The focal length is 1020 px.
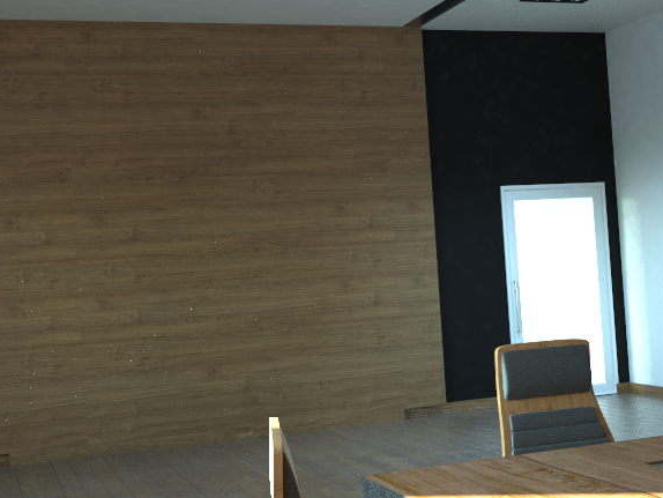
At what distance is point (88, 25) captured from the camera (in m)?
8.76

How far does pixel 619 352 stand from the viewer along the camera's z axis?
1053cm

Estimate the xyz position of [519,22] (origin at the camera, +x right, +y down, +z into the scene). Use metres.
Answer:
(1.81, -2.19, 9.91)

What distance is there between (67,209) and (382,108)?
307cm

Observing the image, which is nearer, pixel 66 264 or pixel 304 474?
pixel 304 474

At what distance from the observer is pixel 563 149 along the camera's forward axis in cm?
1041

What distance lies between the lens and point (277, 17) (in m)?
9.10

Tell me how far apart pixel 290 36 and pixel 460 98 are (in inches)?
72.1

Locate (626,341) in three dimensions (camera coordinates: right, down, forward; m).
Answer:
(3.03, 0.95, 10.56)

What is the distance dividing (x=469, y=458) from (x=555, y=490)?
479 cm

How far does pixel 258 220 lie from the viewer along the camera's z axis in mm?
9200

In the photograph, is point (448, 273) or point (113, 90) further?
point (448, 273)

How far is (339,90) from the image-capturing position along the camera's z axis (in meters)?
9.51

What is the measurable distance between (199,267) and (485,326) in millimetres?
2925

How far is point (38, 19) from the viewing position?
8.60m

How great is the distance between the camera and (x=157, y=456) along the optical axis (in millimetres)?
8398

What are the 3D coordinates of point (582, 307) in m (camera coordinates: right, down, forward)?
(2.55, 0.60, 10.44)

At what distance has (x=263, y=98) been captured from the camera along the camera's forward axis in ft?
30.4

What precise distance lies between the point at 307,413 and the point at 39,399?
2.36 metres

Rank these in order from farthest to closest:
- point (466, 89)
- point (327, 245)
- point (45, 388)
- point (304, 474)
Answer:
point (466, 89) > point (327, 245) > point (45, 388) > point (304, 474)

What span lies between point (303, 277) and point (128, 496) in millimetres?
2995

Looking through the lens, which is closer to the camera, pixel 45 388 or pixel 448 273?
pixel 45 388

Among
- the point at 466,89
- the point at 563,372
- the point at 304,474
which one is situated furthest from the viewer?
the point at 466,89
